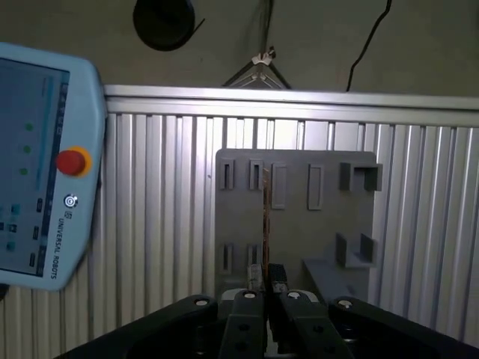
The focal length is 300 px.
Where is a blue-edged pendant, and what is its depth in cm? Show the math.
Location: (37, 165)
Opposite edges: (53, 52), (53, 290)
Apparent size = 290 - 52 = 238 px
Physical size: about 29.3 cm
Depth = focal length * physical size / apparent size = 300 * 29.3 / 238 = 36.9 cm
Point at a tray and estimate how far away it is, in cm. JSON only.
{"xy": [299, 210], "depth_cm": 38.5}
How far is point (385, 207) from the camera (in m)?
0.394
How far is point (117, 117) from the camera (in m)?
0.387
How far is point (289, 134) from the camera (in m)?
0.384
